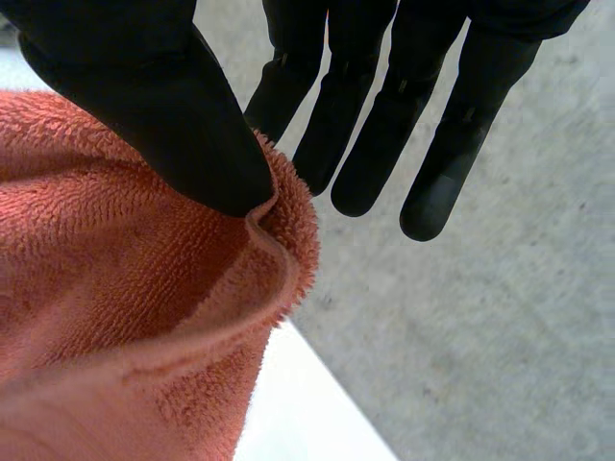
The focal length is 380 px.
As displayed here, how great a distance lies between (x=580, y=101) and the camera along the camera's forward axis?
0.51 metres

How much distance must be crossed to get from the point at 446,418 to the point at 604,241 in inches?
13.14

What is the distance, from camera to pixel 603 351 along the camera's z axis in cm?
49.4

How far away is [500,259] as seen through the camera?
546 millimetres

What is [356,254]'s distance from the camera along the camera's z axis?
62.4 cm

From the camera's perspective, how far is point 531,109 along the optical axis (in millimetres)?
533

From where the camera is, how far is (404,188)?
1.957ft

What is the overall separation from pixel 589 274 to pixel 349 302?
0.34m

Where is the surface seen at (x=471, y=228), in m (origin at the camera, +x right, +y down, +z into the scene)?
(0.249, 0.001, 0.561)

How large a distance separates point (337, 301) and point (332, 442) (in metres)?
0.21

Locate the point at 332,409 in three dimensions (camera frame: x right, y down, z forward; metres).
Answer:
(0.042, 0.266, 0.549)

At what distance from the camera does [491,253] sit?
55.0cm

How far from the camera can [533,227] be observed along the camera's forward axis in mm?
530

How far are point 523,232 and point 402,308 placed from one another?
20.7cm

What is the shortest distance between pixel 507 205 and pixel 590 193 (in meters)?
0.10

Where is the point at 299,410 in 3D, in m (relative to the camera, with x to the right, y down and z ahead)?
(-0.006, 0.240, 0.493)

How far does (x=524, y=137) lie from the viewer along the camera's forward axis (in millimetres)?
536

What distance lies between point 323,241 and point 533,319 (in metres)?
0.33
